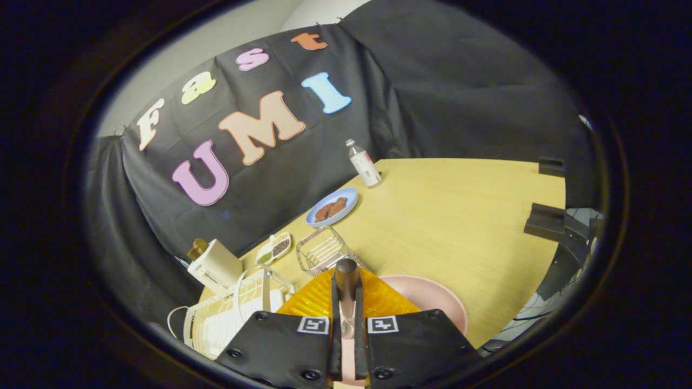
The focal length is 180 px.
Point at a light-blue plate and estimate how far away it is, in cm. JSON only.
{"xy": [347, 192], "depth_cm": 66.9}
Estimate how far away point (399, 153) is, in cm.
101.9
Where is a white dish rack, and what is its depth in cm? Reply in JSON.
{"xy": [246, 297], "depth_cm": 33.6}
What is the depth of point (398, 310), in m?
0.078
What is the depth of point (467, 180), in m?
0.368
